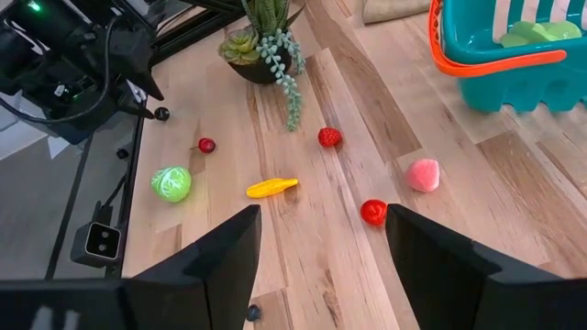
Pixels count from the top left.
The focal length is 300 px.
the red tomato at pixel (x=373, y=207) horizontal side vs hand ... Right.
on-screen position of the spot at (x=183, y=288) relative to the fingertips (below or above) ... Below.
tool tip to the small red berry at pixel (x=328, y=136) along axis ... 24.1cm.
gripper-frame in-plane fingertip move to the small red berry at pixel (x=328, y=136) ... Right by 2.3cm, down by 3.4cm.
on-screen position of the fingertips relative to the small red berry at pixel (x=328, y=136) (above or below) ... Below.
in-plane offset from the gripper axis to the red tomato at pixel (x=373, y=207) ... Right by 6.0cm, down by 8.1cm.
